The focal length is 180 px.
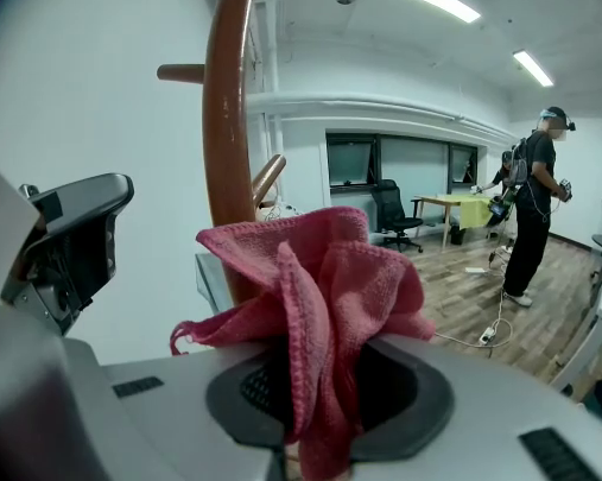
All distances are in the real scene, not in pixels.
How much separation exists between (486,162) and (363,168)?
298.0 centimetres

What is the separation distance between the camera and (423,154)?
2792 mm

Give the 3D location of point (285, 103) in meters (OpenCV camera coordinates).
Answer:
(-0.228, -1.600, 1.843)

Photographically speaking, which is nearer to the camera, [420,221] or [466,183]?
[420,221]

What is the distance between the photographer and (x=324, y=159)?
2.491 m

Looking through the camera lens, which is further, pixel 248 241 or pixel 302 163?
pixel 302 163

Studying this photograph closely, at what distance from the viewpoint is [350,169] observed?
3.028 metres

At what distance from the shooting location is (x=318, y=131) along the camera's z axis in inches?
92.68

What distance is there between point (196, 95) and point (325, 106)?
5.046 feet

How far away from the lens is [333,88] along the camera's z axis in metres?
2.008

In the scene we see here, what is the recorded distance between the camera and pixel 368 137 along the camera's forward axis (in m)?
2.648

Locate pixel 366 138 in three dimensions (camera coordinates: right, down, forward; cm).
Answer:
(105.2, -173.7, 265.4)

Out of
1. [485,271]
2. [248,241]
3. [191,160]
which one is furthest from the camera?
[485,271]

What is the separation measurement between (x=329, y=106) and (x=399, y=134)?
1508 mm

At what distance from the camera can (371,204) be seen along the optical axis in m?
3.126

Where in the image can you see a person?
(538,196)

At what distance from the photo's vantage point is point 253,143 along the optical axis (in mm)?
2280

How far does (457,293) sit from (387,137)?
2720mm
